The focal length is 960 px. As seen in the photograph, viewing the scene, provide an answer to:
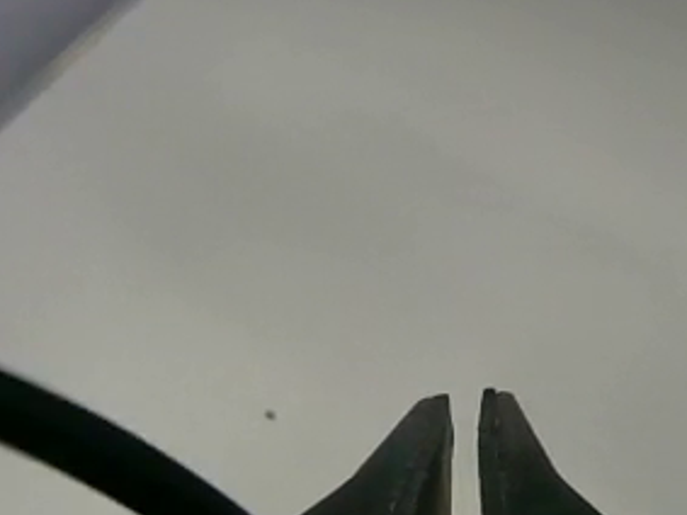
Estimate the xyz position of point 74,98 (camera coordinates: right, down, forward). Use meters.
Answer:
(-0.177, -0.106, 0.681)

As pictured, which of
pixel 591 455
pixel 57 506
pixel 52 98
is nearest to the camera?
pixel 591 455

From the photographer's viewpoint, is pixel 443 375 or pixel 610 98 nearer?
pixel 443 375

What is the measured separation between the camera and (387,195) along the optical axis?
52.0cm

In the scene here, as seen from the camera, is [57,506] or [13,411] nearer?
[13,411]

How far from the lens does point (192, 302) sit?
53.3 cm

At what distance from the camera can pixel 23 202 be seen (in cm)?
63.9

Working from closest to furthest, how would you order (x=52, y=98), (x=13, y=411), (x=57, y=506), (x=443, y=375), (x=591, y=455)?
(x=13, y=411), (x=591, y=455), (x=443, y=375), (x=57, y=506), (x=52, y=98)

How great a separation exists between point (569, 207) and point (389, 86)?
15.1 centimetres

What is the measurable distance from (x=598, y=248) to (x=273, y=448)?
0.180 meters

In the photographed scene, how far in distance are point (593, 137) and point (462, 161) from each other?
7.1 cm

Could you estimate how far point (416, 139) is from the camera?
535 millimetres

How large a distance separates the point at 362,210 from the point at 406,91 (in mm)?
85

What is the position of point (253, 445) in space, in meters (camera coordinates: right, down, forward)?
(-0.041, 0.089, 0.465)

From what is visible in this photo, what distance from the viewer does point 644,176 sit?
1.511ft

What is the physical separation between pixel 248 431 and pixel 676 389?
0.666 feet

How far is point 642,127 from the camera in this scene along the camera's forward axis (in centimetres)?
47.8

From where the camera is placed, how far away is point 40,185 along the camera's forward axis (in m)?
0.641

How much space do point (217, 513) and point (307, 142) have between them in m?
0.507

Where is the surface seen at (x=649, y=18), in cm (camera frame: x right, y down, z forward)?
(17.0, -13.4, 51.9)

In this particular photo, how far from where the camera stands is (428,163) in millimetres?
521

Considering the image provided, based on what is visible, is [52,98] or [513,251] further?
[52,98]

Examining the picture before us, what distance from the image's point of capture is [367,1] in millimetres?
620
